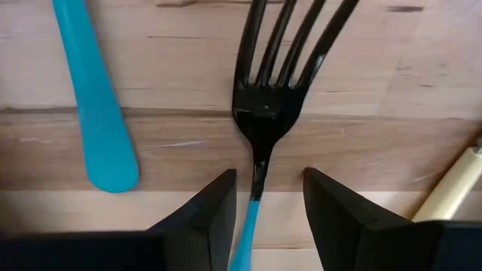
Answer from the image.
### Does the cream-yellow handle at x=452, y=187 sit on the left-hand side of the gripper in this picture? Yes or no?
no

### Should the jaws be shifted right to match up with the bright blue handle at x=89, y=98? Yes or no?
no

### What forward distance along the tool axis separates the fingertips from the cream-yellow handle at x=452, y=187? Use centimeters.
0.6 centimeters

